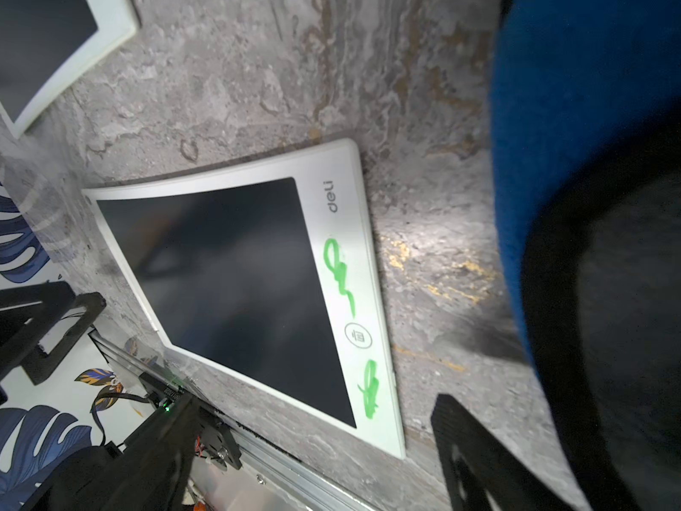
Looking at the surface at (453, 183) and the surface at (283, 153), the camera sits closer to the surface at (453, 183).
Looking at the surface at (224, 342) and the surface at (501, 216), the camera sits closer to the surface at (501, 216).
Looking at the surface at (47, 217) and the surface at (2, 336), the camera sits closer to the surface at (2, 336).
Measured in 3D, the distance from the surface at (224, 342) to the surface at (501, 216) is 198 millimetres.
The estimated distance from the surface at (2, 336) to the surface at (47, 217) is 229 millimetres.
The camera sees the surface at (327, 329) at a depth of 143 millimetres.
